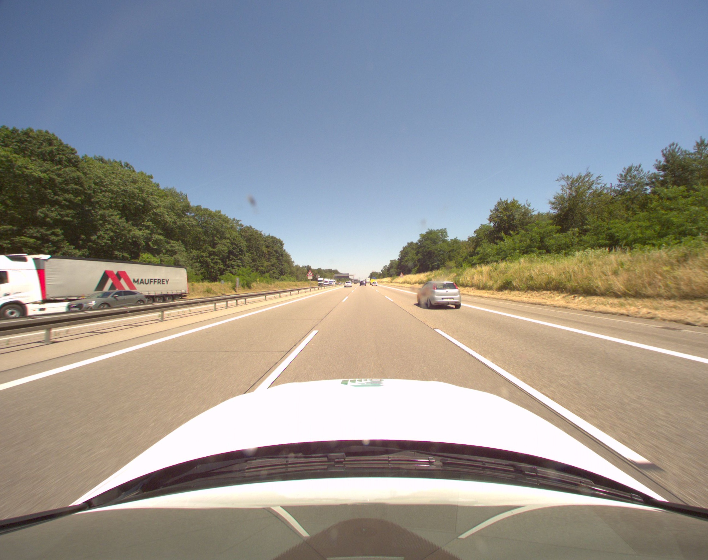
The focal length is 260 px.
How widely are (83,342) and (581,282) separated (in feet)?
70.1

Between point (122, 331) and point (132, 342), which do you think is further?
point (122, 331)

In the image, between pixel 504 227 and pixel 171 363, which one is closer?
pixel 171 363

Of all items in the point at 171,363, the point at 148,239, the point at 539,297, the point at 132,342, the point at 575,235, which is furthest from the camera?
the point at 148,239

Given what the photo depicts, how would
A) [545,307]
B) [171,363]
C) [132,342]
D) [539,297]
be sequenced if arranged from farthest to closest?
[539,297]
[545,307]
[132,342]
[171,363]

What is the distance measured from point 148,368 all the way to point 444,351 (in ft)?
18.5

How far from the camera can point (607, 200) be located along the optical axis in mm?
38036

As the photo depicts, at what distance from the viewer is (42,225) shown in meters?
36.3

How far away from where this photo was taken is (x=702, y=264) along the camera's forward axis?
10.4 meters

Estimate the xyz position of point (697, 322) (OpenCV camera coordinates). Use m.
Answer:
(10.08, 1.30, 7.88)

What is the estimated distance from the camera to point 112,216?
4496cm

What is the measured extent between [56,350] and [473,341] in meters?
9.88

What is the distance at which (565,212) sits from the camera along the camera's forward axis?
39393 mm

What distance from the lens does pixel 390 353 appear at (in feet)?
18.0

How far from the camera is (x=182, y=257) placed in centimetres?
5482

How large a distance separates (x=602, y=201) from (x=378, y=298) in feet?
122

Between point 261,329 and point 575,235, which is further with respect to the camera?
point 575,235

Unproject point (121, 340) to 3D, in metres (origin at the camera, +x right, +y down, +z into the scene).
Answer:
(-6.40, 1.65, 7.14)

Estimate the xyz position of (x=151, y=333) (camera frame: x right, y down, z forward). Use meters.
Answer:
(-6.34, 1.66, 8.11)

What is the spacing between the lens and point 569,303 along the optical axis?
13310mm

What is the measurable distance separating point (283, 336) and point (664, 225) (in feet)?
102

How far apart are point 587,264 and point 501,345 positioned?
14603 millimetres

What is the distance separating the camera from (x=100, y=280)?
20.2 m
